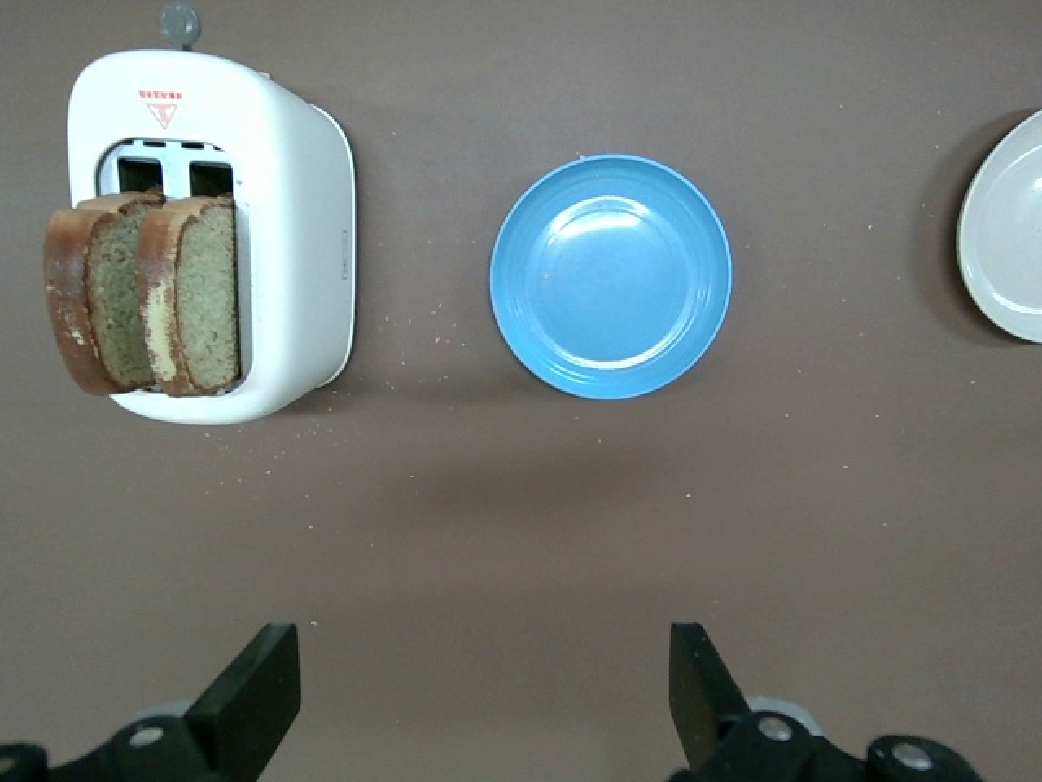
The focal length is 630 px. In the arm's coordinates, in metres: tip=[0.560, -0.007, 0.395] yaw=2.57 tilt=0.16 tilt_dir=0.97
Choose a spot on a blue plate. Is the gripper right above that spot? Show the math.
Blue plate: at (612, 253)
Spot straight below the gripper: (516, 354)
Error right in the image: about 0.082 m
Error up in the image: about 0.085 m
Image right, in the arm's axes = (cos(yaw), sin(yaw)) = (cos(2.57), sin(2.57)) = (-0.841, 0.541)
Image up, in the arm's axes = (-sin(yaw), cos(yaw)) = (-0.541, -0.841)
Move = error right * image right + error up * image up = 0.082 * (-0.841, 0.541) + 0.085 * (-0.541, -0.841) = (-0.115, -0.027) m
New position = tip + move = (0.560, -0.007) + (-0.115, -0.027) = (0.445, -0.034) m
Distance to move = sqrt((-0.115)^2 + (-0.027)^2) = 0.118 m
Lined up (within 0.02 m)? 0.118 >= 0.02, so no
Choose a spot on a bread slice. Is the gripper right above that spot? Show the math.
Bread slice: at (91, 237)
Spot straight below the gripper: (516, 354)
Error right in the image: about -0.203 m
Error up in the image: about 0.105 m
Image right, in the arm's axes = (cos(yaw), sin(yaw)) = (cos(2.57), sin(2.57)) = (-0.841, 0.541)
Image up, in the arm's axes = (-sin(yaw), cos(yaw)) = (-0.541, -0.841)
Move = error right * image right + error up * image up = -0.203 * (-0.841, 0.541) + 0.105 * (-0.541, -0.841) = (0.114, -0.198) m
New position = tip + move = (0.560, -0.007) + (0.114, -0.198) = (0.674, -0.205) m
Distance to move = sqrt(0.114^2 + (-0.198)^2) = 0.228 m
Lined up (within 0.02 m)? 0.228 >= 0.02, so no
